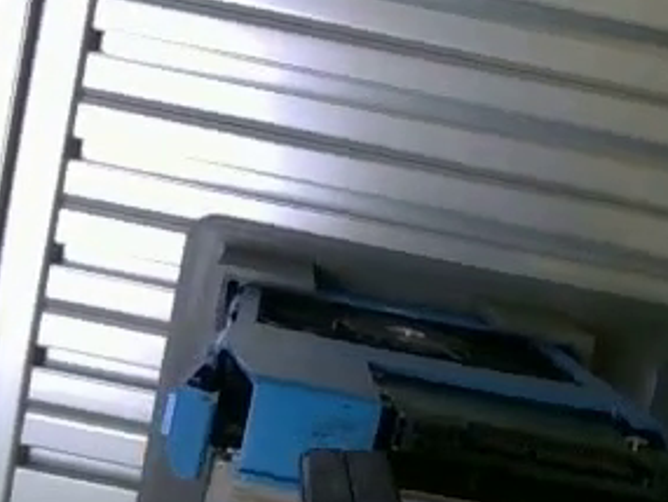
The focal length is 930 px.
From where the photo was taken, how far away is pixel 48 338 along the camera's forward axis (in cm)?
34.5

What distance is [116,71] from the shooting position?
0.33 meters

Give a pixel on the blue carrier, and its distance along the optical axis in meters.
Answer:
(310, 423), 0.186 meters

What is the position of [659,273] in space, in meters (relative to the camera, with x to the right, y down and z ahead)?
(0.121, 0.008, 0.352)

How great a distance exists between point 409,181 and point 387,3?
6.5cm

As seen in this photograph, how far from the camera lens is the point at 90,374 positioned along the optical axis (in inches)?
13.74

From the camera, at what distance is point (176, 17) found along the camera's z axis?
1.087 feet

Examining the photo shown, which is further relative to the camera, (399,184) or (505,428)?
(399,184)

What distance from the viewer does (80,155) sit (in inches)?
13.48

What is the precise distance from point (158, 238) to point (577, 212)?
156 millimetres

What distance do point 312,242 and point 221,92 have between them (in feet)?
0.21

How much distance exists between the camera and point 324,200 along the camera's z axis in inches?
13.46

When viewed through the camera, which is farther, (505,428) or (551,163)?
(551,163)

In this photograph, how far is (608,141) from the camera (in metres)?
0.34

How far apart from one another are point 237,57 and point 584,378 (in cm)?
16.7

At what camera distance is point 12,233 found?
341 millimetres

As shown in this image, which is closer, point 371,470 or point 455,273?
point 371,470

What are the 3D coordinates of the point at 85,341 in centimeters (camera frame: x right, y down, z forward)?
(-9.4, 3.4, 34.6)
